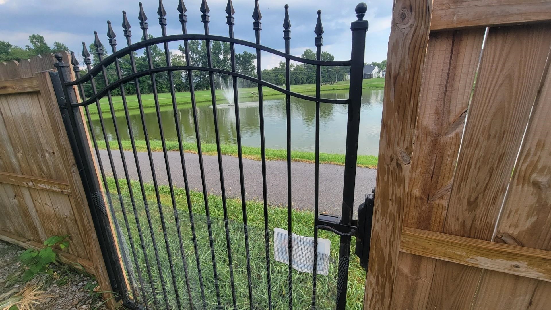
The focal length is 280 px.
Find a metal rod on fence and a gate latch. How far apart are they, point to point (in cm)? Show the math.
Metal rod on fence: pixel (287, 117), depth ≈ 108.8 cm
Gate latch: pixel (354, 228), depth ≈ 114.4 cm
Offset across the image ≈ 51.8 cm
Depth offset = 114.4 − 108.8 = 5.6 cm
Distance = √(offset across the image² + depth offset²) = √(51.8² + 5.6²) = 52.1 cm
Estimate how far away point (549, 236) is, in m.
0.945
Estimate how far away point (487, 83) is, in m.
0.894
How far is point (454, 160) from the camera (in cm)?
97.4
